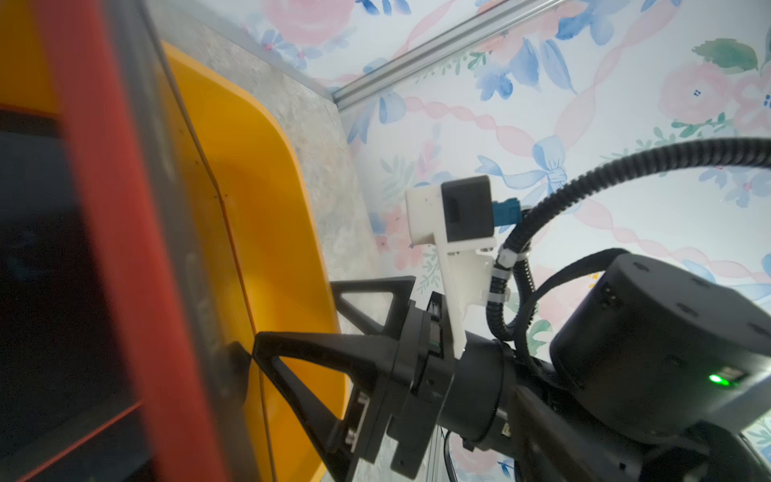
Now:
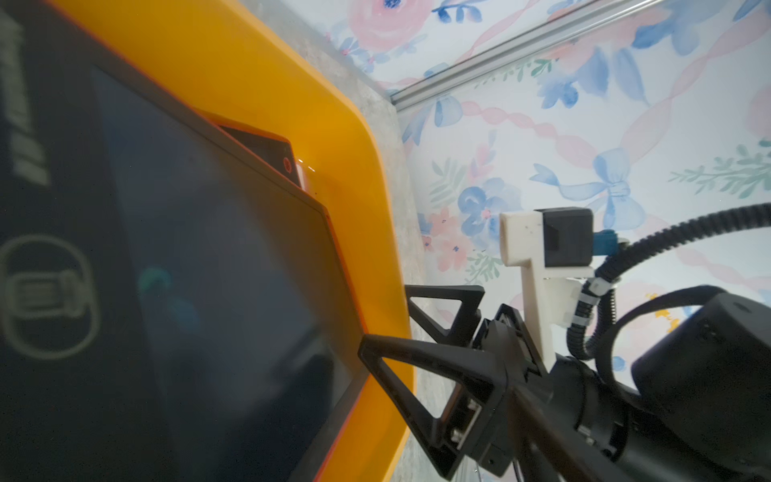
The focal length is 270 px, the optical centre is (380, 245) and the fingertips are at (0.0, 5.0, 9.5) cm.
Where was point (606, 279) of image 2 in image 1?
[514, 250]
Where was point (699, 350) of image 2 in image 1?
[602, 317]
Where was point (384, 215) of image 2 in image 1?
[301, 205]
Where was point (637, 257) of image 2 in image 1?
[537, 222]
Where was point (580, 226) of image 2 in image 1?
[478, 195]
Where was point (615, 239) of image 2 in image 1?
[518, 207]
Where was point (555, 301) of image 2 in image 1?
[467, 279]
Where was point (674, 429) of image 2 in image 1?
[585, 404]
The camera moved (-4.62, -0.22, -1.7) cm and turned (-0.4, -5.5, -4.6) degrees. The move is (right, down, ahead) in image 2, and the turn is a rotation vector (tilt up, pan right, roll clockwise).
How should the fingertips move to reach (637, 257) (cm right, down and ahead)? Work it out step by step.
In image 1: (537, 222)
Lens distortion: small
Without the rotation = (537, 222) rotated by (0.4, 5.5, 4.6) degrees = (575, 233)
Disparity in x = 575 - 637 = -62 px
Pixels from centre = 575 - 380 = 195 px
Depth = (focal length * move right - pixels from centre * move ahead) / disparity = (270 * (-4.62) - 195 * (-1.7)) / (-62) = (-1247.4 - (-331.5)) / (-62) = -915.9 / (-62) = 14.8 cm
Right of the camera = (x - centre x) * depth / focal length = (637 - 380) * 14.8 / 270 = 14.1 cm
Down from the camera = (y - centre y) * depth / focal length = (257 - 245) * 14.8 / 270 = 0.7 cm
From the fingertips = (right, down, depth) - fingertips = (14.1, 0.7, 14.8) - (0.0, 5.0, 9.5) = (14.1, -4.3, 5.3) cm
Would the fingertips close on that exact spot? no
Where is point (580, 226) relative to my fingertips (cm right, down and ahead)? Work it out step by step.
In image 1: (478, 195)
Lens distortion: small
Without the rotation = (478, 195) rotated by (0.4, 5.5, 4.6) degrees = (513, 200)
Disparity in x = 513 - 580 = -67 px
Pixels from centre = 513 - 380 = 133 px
Depth = (focal length * move right - pixels from centre * move ahead) / disparity = (270 * (-4.62) - 133 * (-1.7)) / (-67) = (-1247.4 - (-226.1)) / (-67) = -1021.3 / (-67) = 15.2 cm
Right of the camera = (x - centre x) * depth / focal length = (580 - 380) * 15.2 / 270 = 11.3 cm
Down from the camera = (y - centre y) * depth / focal length = (226 - 245) * 15.2 / 270 = -1.1 cm
From the fingertips = (right, down, depth) - fingertips = (11.3, -1.1, 15.2) - (0.0, 5.0, 9.5) = (11.3, -6.1, 5.7) cm
Would the fingertips close on that exact spot? no
